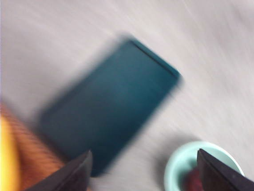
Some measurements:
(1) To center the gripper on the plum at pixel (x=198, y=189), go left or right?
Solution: Right
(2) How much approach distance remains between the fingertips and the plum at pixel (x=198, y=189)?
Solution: Approx. 12.7 cm
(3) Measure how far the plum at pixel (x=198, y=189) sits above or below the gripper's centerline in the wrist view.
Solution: 14.2 cm down
